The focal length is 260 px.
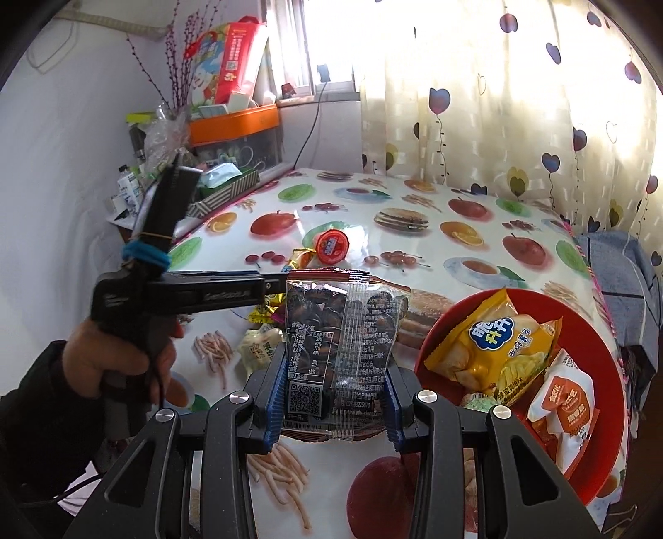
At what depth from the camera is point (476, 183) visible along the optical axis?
50.3 centimetres

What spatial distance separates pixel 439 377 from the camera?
19.3 cm

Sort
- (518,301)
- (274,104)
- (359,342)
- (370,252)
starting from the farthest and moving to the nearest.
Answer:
(274,104) → (370,252) → (518,301) → (359,342)

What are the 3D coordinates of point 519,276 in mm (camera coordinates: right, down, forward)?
(265, -8, 288)

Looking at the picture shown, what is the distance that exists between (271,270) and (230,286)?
188 millimetres

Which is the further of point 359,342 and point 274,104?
point 274,104

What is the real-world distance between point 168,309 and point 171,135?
80.8 cm

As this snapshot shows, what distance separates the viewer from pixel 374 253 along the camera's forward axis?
0.354 meters

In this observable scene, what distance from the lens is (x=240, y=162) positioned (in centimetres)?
69.1

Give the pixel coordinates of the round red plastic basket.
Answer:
(596,468)

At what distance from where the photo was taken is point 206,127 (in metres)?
0.613

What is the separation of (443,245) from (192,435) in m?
0.377

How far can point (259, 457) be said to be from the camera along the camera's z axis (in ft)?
0.540

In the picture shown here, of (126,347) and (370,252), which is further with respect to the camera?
(370,252)

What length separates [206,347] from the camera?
0.830 feet

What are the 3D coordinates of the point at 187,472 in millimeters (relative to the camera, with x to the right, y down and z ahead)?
(-46, 61, 55)

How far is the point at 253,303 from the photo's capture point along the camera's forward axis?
0.172m

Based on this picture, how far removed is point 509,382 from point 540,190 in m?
0.544
